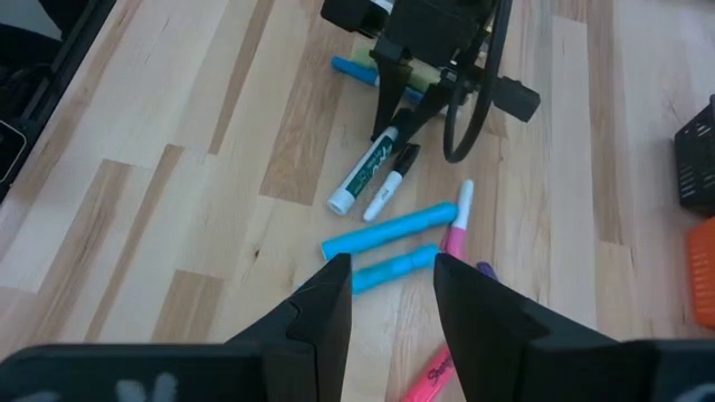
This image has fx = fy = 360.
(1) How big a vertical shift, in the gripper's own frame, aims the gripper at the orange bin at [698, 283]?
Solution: down 12.7 centimetres
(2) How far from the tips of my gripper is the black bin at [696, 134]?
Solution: approx. 41.8 centimetres
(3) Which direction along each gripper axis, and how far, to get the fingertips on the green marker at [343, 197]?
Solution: left 2.4 centimetres / down 4.6 centimetres / forward 18.7 centimetres
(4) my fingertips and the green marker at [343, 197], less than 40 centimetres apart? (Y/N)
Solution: Y
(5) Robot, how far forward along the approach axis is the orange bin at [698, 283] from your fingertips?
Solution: approx. 18.4 centimetres
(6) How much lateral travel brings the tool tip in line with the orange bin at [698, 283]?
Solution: right 29.8 centimetres
